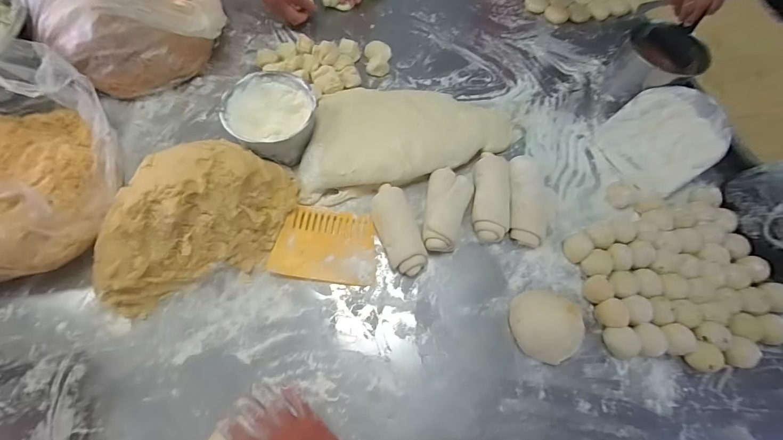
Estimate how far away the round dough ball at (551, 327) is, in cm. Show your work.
Edges: (509, 327), (585, 327)
Physical size ≈ 11.1 cm
Apparent size = 585 - 509 = 76 px
Focal length ≈ 350 px
Depth = focal length * physical size / apparent size = 350 * 11.1 / 76 = 51.1 cm
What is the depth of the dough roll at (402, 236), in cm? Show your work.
Edges: (381, 185), (416, 275)
Physical size ≈ 16.0 cm
Apparent size = sqrt((416 - 381)^2 + (275 - 185)^2) = 97 px
Depth = focal length * physical size / apparent size = 350 * 16.0 / 97 = 57.7 cm
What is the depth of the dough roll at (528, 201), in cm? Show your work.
Edges: (528, 156), (529, 246)
Physical size ≈ 16.1 cm
Apparent size = sqrt((529 - 528)^2 + (246 - 156)^2) = 90 px
Depth = focal length * physical size / apparent size = 350 * 16.1 / 90 = 62.6 cm
